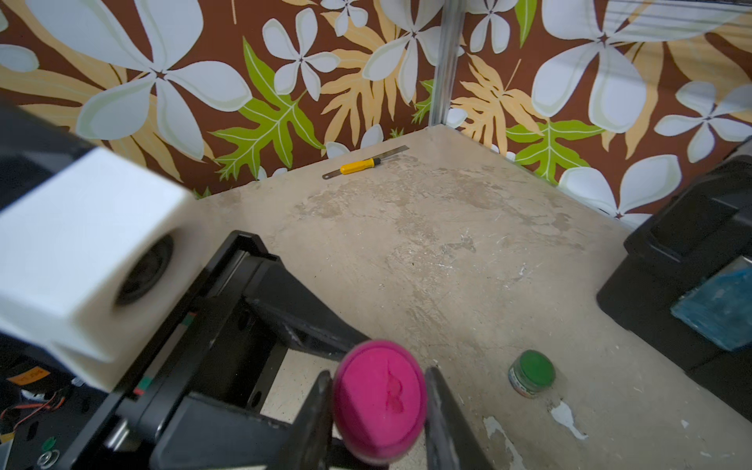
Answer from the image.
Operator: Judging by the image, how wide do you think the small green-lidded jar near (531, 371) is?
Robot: 4.3 centimetres
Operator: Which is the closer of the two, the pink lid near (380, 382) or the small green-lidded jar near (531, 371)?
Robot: The pink lid
